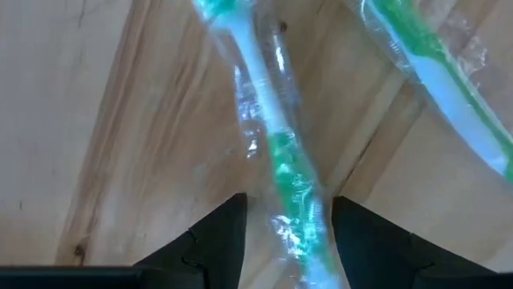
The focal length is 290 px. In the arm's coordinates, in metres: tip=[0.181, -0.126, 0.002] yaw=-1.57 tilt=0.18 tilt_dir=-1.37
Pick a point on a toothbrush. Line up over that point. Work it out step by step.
Toothbrush: pixel (459, 100)
Where the gripper would land: (287, 211)
Error right in the image ≈ 0.058 m
Error up in the image ≈ 0.041 m
Image right, in the arm's axes = (cos(yaw), sin(yaw)) = (cos(-1.57), sin(-1.57)) = (0.001, -1.000)
Image up, in the arm's axes = (-sin(yaw), cos(yaw)) = (1.000, 0.001)
Move = error right * image right + error up * image up = 0.058 * (0.001, -1.000) + 0.041 * (1.000, 0.001) = (0.041, -0.058) m
Goal = tip + move = (0.181, -0.126) + (0.041, -0.058) = (0.222, -0.184) m
Distance to move = sqrt(0.041^2 + (-0.058)^2) = 0.071 m
Lined up to begin with (within 0.02 m)? 0.071 >= 0.02, so no
